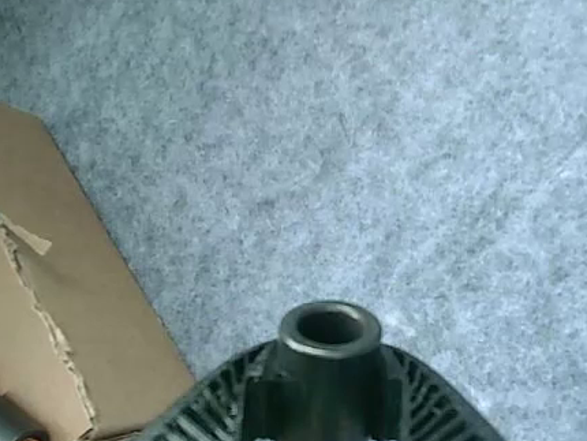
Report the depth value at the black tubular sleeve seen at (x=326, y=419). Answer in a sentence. The black tubular sleeve seen at (x=326, y=419) is at a depth of 109 mm.
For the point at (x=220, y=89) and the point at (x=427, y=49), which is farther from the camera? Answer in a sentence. Comparing the point at (x=427, y=49) and the point at (x=220, y=89), the more distant object is the point at (x=220, y=89).
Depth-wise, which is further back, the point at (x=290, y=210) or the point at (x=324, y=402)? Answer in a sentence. Comparing the point at (x=290, y=210) with the point at (x=324, y=402), the object at greater depth is the point at (x=290, y=210).
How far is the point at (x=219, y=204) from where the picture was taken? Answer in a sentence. Looking through the camera, the point at (x=219, y=204) is about 218 mm away.
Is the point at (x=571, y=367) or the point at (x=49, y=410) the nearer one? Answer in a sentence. Looking at the point at (x=571, y=367) and the point at (x=49, y=410), the camera sits closer to the point at (x=571, y=367).
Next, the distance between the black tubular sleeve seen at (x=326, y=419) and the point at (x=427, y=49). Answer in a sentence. Between the black tubular sleeve seen at (x=326, y=419) and the point at (x=427, y=49), the distance is 122 mm.
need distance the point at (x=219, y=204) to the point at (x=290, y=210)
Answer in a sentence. The segment joining the point at (x=219, y=204) and the point at (x=290, y=210) has a length of 29 mm.
